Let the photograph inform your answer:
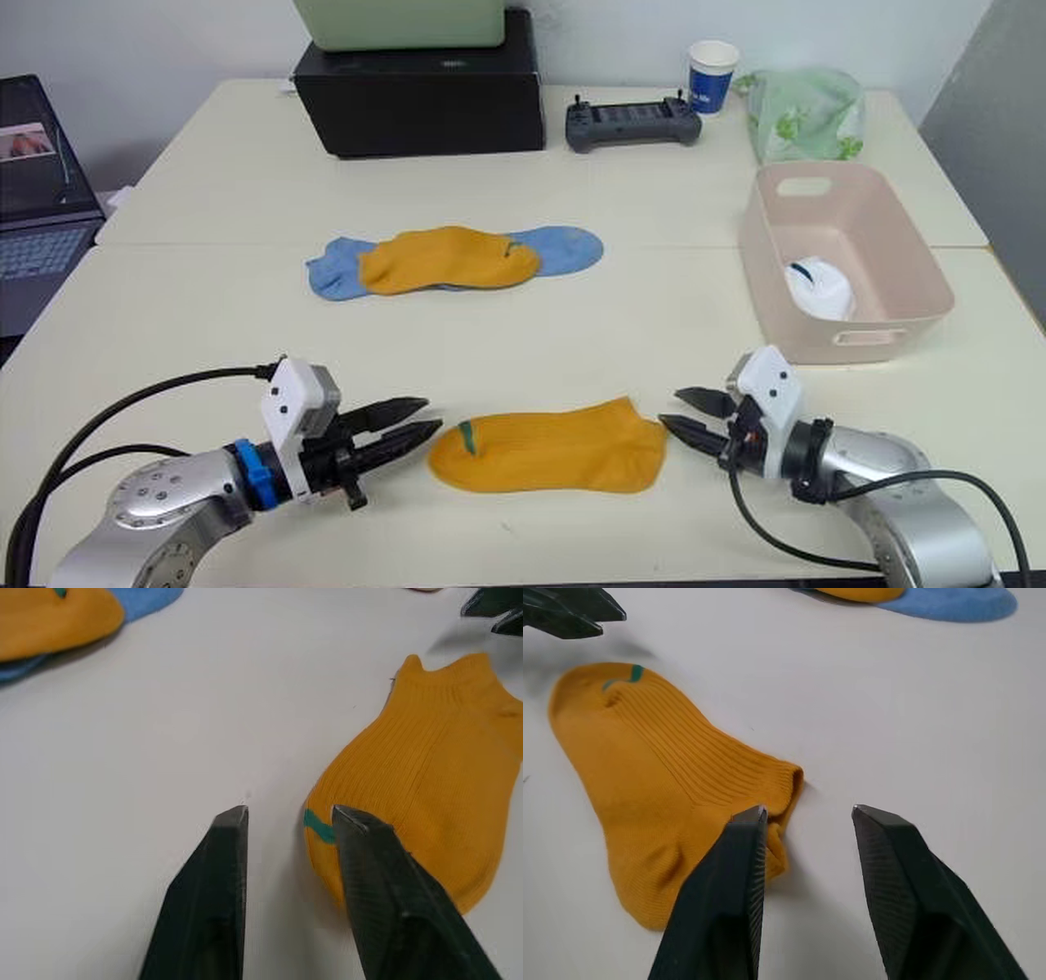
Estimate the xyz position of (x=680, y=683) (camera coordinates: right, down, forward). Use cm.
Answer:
(-7.2, -7.0, 22.1)

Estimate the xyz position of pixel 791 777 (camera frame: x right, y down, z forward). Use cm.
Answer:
(0.3, -0.3, 14.9)

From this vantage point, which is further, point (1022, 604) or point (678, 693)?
point (1022, 604)

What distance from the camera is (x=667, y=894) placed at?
0.402 feet

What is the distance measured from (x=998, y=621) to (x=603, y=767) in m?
0.284

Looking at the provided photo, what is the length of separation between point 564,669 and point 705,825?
0.703 ft

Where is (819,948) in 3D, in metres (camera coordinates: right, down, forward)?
(0.012, 0.054, 0.104)

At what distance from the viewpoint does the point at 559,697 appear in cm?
21.0

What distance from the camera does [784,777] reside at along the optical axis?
0.493ft

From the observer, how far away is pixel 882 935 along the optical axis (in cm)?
7.5

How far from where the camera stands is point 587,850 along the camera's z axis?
0.145 m

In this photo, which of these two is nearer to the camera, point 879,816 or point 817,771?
point 879,816

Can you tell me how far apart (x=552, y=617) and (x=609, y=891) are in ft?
0.624

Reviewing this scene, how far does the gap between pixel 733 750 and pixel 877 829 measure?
0.335ft

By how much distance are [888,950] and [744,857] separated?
0.126 feet

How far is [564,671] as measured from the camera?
0.251m

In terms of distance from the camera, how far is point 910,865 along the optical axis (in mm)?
65

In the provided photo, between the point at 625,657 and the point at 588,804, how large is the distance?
0.482ft

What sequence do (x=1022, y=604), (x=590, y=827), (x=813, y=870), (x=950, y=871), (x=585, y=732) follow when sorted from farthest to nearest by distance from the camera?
(x=1022, y=604) → (x=585, y=732) → (x=590, y=827) → (x=813, y=870) → (x=950, y=871)

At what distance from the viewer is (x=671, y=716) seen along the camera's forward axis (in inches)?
7.49

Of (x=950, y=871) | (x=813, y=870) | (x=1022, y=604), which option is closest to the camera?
(x=950, y=871)

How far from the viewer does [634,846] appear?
5.38 inches

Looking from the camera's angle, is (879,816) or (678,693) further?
(678,693)
